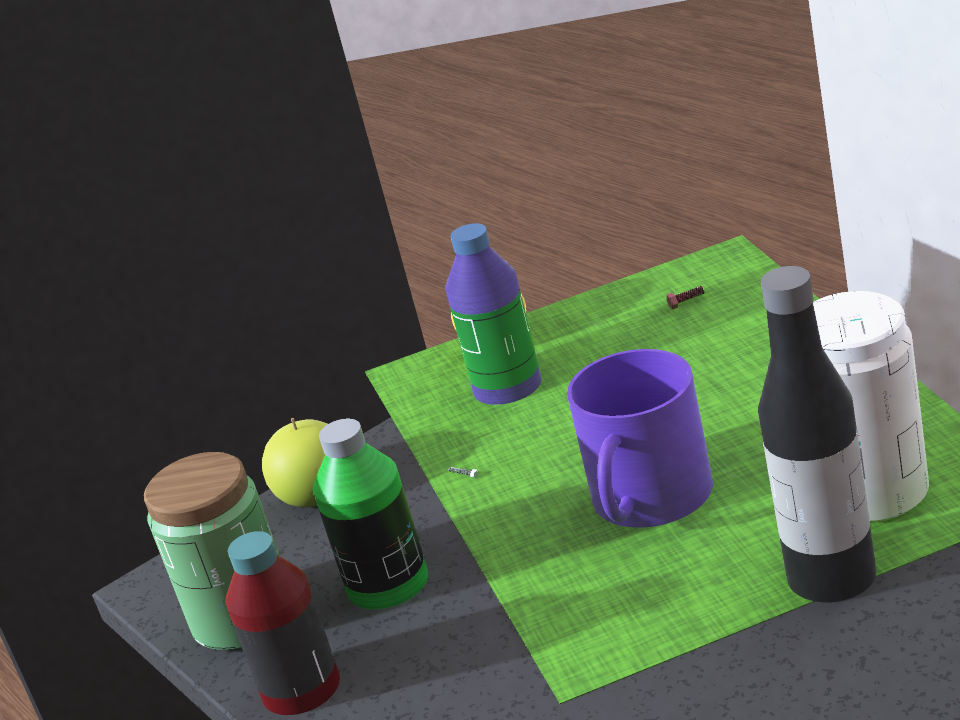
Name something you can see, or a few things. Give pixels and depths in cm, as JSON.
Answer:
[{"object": "mug", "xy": [645, 447], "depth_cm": 123.9}, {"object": "bottle", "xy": [812, 451], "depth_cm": 109.7}]

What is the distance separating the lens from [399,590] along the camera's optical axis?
4.128ft

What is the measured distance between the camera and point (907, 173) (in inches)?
65.83

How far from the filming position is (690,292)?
1.540 m

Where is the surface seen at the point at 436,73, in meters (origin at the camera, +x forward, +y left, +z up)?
(4.193, 0.104, 0.688)

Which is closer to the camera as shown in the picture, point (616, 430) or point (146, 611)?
point (616, 430)

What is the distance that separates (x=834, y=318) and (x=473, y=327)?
352 millimetres

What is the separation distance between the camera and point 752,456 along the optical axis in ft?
4.333

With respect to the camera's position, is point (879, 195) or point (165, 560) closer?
point (165, 560)

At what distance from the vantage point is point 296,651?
116.0cm

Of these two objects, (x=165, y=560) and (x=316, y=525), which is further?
(x=316, y=525)

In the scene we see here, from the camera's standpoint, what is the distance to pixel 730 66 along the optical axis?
12.531 ft

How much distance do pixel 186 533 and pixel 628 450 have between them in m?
0.315

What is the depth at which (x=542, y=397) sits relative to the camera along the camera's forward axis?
1462mm

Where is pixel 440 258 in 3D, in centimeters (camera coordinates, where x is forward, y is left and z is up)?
(332.7, 7.5, 19.3)

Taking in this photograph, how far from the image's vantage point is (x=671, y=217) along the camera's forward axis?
3.257 m

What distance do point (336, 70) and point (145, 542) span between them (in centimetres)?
52.3

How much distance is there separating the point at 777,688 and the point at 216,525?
39.4 cm
